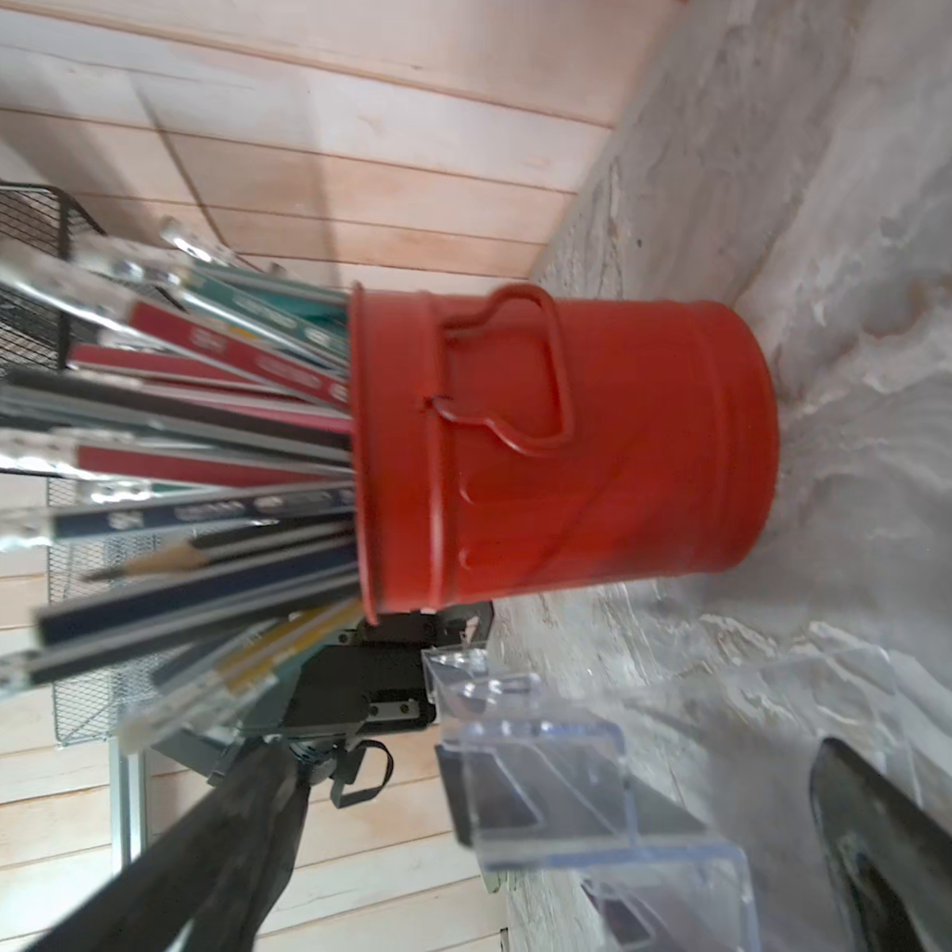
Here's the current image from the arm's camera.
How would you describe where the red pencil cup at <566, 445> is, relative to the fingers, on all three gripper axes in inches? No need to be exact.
About 0 inches to the right, 1 inch up and 2 inches forward.

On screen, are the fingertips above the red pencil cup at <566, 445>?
No.

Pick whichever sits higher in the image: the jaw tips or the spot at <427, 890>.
In the image, the jaw tips appear higher than the spot at <427, 890>.

